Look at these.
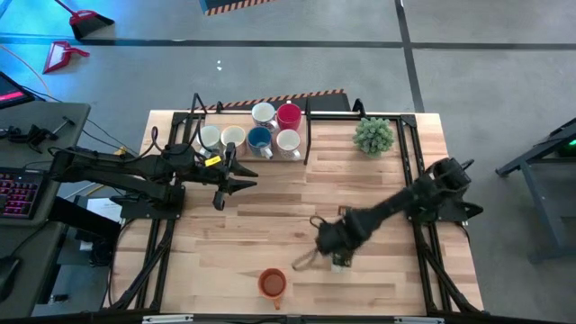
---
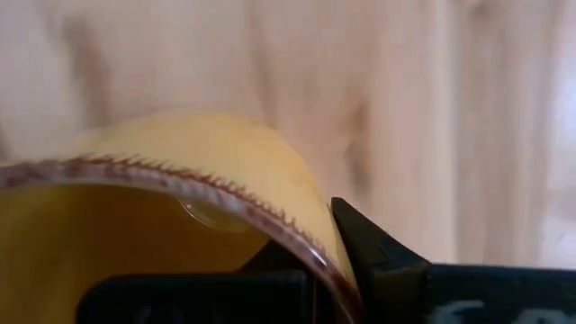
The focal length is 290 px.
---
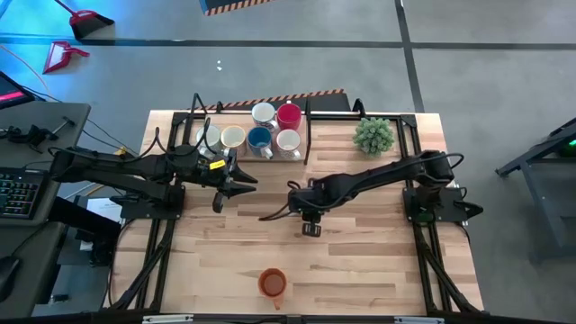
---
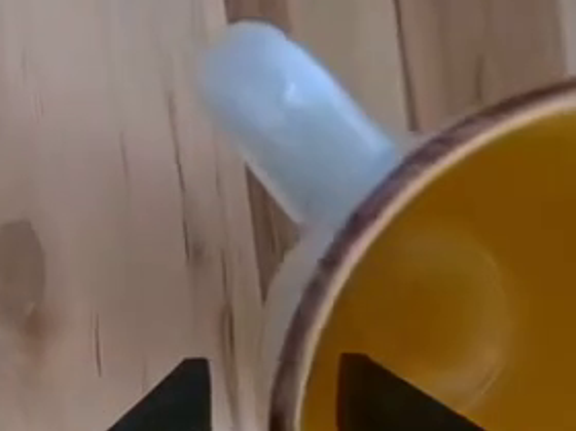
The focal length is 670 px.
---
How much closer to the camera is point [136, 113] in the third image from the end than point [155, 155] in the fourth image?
41 mm.

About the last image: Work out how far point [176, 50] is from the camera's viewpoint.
About 178 mm.

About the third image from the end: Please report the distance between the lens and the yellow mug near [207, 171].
About 59 mm.

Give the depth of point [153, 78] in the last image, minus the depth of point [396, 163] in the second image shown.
26 mm.

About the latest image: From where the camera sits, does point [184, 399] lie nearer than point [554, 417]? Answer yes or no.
Yes.

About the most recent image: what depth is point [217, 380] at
About 178 mm.

